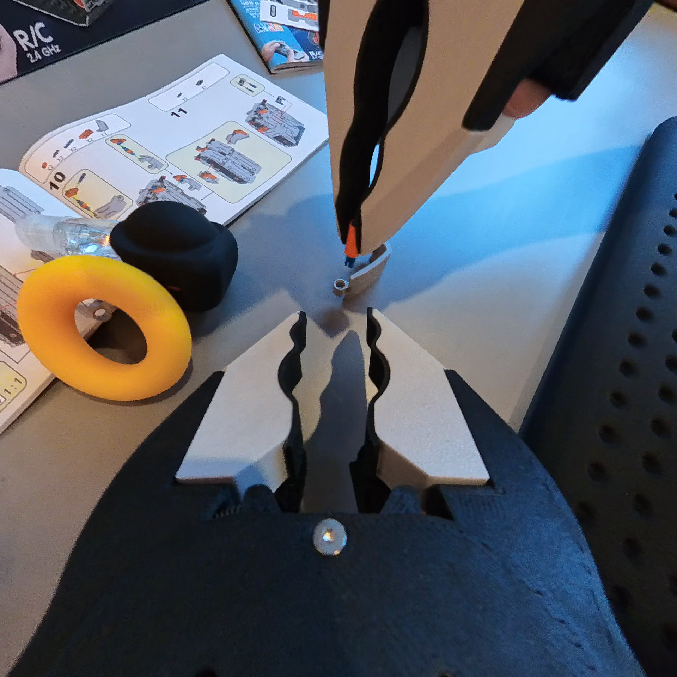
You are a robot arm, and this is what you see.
Let me know the depth of the grey table at (458, 329). Maybe 0.181 m.
Give me the depth of the small leaflet at (285, 36). I'd say 0.256 m.
Need to know the nearer one: pixel (389, 236) or the toy box at (40, 40). Pixel (389, 236) is closer.
distance camera pixel (665, 640) That's 0.117 m.
Where along the depth axis is the open building booklet at (190, 146), counting from the camera? The open building booklet at (190, 146) sits about 0.200 m away.
Say which is nearer to the lens: pixel (496, 419) or pixel (30, 520). Closer: pixel (496, 419)
Which is the far one, pixel (7, 599) or pixel (182, 36)? It would be pixel (182, 36).
In this image, is pixel (641, 457) over 0.09 m away from the camera? (Y/N) Y.
